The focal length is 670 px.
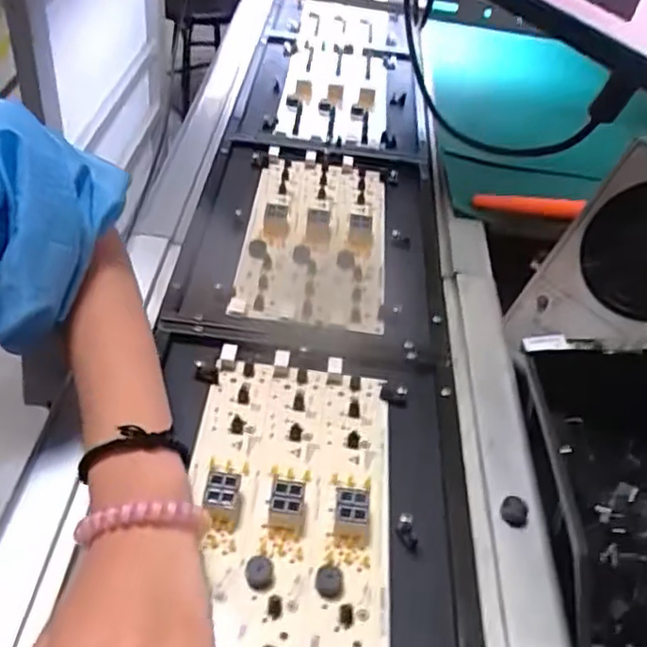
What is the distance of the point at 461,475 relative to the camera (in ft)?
1.490

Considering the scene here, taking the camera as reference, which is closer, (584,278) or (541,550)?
(541,550)

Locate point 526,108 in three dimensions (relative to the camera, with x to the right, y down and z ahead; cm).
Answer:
(29.6, -31.3, 99.4)

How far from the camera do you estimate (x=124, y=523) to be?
1.063 ft

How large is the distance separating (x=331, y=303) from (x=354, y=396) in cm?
11.1

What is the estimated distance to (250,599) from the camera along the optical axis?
14.78 inches

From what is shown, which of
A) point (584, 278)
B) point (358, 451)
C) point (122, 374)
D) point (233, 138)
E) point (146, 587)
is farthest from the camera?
point (233, 138)

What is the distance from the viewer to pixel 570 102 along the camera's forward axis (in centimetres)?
95.3

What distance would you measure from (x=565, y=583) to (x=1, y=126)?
0.414 meters

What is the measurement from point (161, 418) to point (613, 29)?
0.431m

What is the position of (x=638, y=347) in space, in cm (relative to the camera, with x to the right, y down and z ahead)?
(22.8, 1.7, 49.1)

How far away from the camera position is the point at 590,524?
0.458 metres

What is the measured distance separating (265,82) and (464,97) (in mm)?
340

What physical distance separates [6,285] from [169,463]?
0.134 meters

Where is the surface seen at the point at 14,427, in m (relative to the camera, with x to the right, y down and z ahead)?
(-0.524, 0.176, 1.111)

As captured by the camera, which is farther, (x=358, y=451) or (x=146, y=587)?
(x=358, y=451)

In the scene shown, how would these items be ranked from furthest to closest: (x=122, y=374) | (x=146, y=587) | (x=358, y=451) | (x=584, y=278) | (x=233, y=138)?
1. (x=233, y=138)
2. (x=584, y=278)
3. (x=358, y=451)
4. (x=122, y=374)
5. (x=146, y=587)

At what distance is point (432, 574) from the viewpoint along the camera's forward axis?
0.400 meters

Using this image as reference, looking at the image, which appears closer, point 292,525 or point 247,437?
point 292,525

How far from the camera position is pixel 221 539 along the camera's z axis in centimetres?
40.1

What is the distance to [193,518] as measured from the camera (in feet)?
1.107

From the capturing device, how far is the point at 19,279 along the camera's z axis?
1.197ft

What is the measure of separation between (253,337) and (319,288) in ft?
0.300
